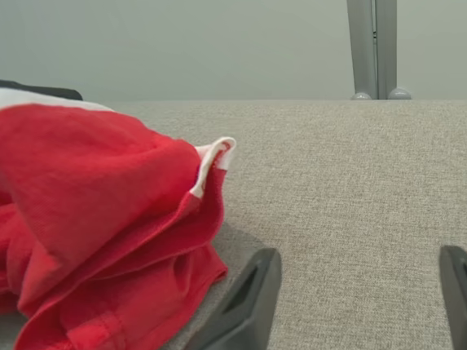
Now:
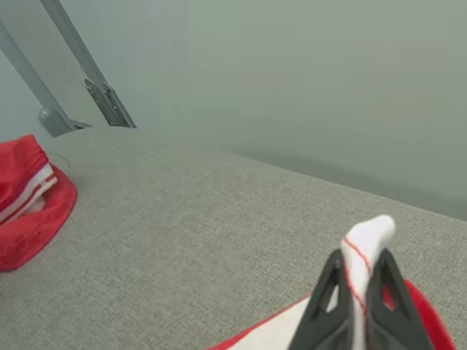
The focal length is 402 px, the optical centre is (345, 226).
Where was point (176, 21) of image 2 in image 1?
[2, 31]
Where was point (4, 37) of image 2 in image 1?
out of view
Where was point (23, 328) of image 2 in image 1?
out of view
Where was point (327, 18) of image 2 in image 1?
[144, 5]
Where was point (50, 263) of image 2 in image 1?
out of view
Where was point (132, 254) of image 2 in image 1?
out of view
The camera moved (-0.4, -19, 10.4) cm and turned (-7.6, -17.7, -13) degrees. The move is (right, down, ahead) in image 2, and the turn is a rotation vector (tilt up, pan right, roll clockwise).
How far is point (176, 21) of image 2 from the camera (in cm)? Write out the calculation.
Same point in image 1: (2, 31)
Lens distortion: too large to triangulate
Depth ~ 57.5 cm
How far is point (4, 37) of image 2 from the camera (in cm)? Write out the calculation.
Same point in image 1: out of view, so can't triangulate
Depth ~ 63.4 cm
